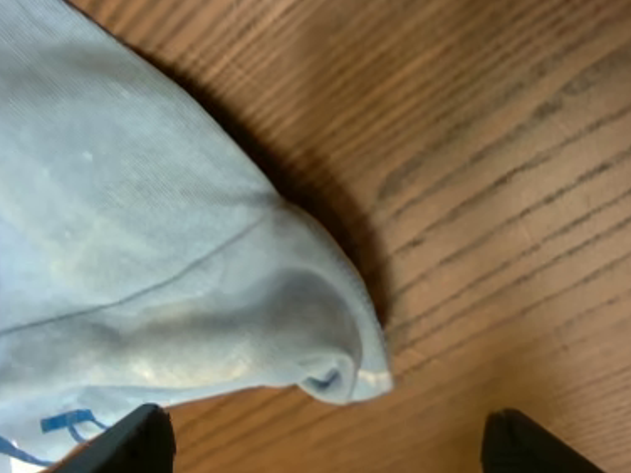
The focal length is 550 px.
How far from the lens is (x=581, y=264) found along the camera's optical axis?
15.5 cm

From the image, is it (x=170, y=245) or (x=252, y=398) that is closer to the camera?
(x=170, y=245)

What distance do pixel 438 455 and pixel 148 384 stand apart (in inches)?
4.55

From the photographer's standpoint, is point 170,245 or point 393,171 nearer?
point 393,171

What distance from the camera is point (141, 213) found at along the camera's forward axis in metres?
0.167

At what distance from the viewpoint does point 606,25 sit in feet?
0.393

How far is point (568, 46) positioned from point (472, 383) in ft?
0.379

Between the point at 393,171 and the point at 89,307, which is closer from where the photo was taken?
the point at 393,171

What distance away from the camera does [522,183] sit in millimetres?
144

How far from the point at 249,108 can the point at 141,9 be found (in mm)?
35

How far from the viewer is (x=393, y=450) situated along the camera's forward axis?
0.710 feet

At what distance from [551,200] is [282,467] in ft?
0.526

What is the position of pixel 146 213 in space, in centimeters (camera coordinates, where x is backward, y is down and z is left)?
(-16.7, -0.7, 5.1)

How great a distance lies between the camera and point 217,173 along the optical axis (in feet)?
0.512

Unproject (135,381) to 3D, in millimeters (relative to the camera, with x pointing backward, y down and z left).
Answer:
(-200, 53, 66)

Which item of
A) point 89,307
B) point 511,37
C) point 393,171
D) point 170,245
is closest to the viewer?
point 511,37

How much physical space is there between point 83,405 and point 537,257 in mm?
182

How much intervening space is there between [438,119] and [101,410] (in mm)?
175

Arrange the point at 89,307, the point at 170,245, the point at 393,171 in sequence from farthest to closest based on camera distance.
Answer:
1. the point at 89,307
2. the point at 170,245
3. the point at 393,171

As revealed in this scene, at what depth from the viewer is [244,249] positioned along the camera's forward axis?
0.170 meters

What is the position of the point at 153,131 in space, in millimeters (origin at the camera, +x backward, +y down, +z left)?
(-151, -29, 45)

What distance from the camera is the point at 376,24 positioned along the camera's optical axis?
4.99 inches

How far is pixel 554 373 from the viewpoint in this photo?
0.181 m
